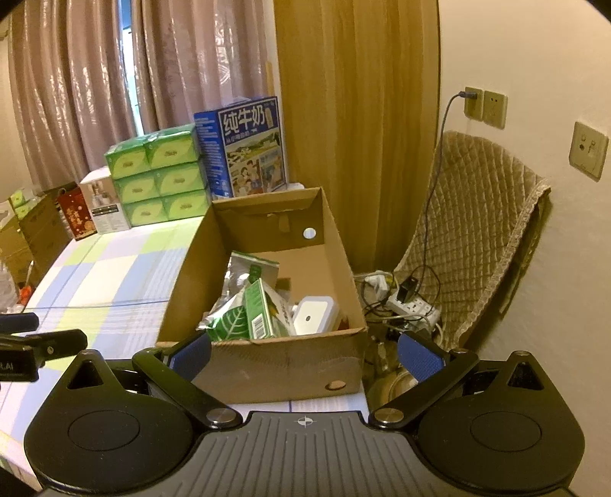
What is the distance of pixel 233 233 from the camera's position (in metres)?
0.548

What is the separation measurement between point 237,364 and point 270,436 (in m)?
0.236

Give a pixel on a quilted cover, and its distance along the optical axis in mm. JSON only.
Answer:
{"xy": [477, 229], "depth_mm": 606}

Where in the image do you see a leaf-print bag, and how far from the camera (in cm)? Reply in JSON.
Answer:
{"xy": [229, 321], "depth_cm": 34.9}

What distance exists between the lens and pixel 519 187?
44.6 centimetres

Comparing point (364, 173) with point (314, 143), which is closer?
point (314, 143)

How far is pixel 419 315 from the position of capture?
74.6 centimetres

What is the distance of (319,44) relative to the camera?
1.994 ft

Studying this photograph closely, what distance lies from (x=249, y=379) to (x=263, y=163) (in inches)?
23.85

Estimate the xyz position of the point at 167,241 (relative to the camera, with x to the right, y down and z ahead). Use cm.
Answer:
(-33.6, -5.6, 65.7)

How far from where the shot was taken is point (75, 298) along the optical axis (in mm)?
509

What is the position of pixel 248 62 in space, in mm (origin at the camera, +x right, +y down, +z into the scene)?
(-296, -1092, 1254)

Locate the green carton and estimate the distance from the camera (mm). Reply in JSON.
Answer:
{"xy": [260, 310], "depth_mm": 326}

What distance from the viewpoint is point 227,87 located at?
4.180ft

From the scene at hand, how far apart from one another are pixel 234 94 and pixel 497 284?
4.781 ft

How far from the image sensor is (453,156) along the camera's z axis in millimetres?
667

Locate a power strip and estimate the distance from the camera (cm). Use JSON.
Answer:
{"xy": [412, 306], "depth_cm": 76.5}

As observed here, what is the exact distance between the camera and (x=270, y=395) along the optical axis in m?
0.313

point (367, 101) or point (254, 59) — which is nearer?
point (367, 101)

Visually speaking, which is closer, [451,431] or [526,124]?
[451,431]

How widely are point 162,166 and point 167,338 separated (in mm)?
538

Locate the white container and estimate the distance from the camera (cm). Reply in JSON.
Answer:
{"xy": [315, 314], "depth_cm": 34.3}
